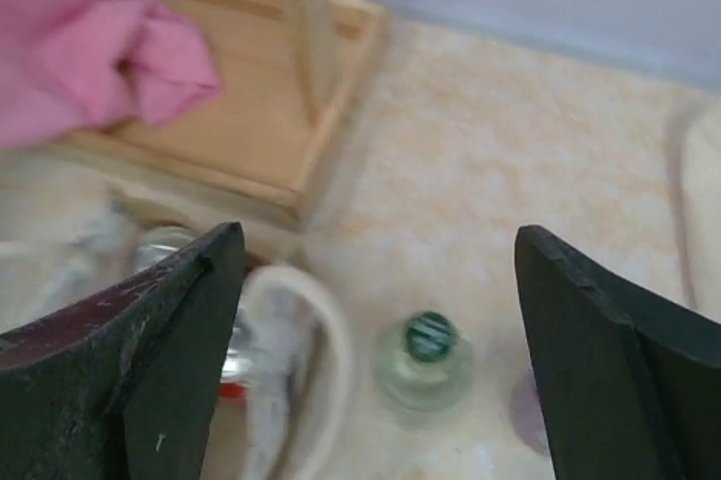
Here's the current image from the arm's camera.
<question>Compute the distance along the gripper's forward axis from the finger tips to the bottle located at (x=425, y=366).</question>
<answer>Still 4.1 centimetres.</answer>
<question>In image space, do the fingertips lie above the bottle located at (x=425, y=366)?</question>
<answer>Yes.</answer>
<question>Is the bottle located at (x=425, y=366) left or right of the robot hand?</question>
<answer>Easy: right.</answer>
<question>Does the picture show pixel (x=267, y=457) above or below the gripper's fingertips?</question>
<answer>Pixel (x=267, y=457) appears below the gripper's fingertips in the picture.</answer>
